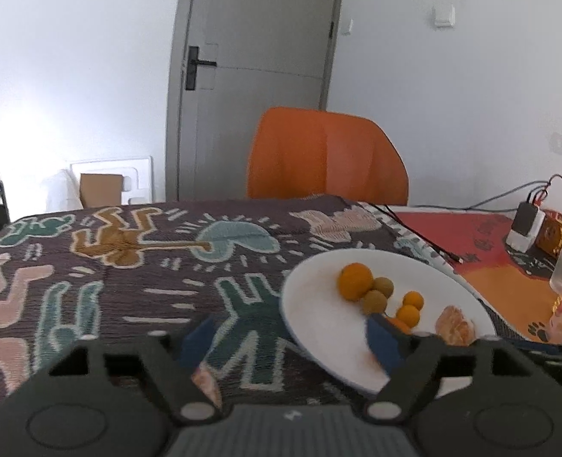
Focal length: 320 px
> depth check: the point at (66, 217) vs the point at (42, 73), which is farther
the point at (42, 73)
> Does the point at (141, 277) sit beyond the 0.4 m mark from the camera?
no
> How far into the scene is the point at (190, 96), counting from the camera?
about 1.50 m
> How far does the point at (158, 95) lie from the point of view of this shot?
about 1.44 m
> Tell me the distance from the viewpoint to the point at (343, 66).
about 1.55 m
